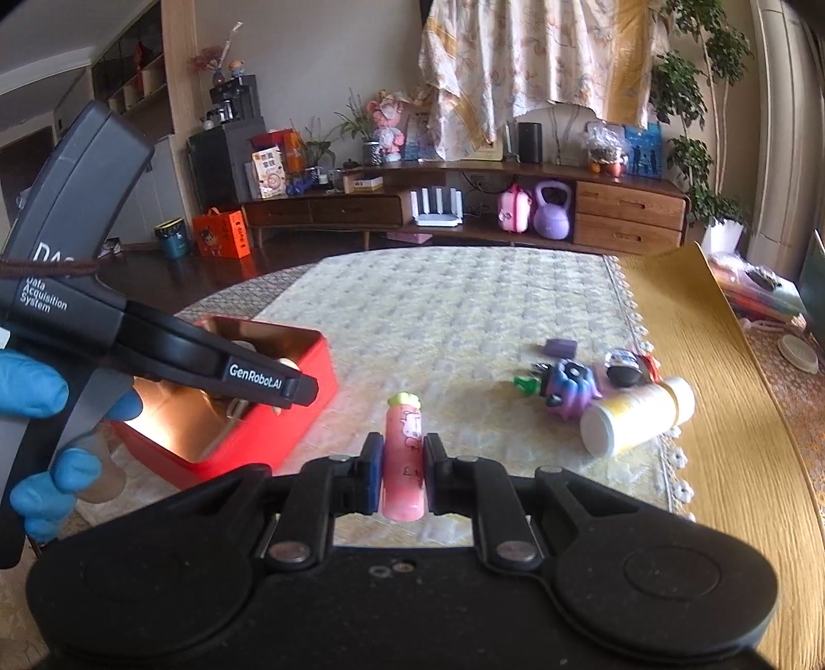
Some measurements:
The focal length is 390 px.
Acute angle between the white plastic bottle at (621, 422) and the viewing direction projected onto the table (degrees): 83
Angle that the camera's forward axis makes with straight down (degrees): 58
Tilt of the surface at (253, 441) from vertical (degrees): 1
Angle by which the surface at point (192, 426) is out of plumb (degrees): 88
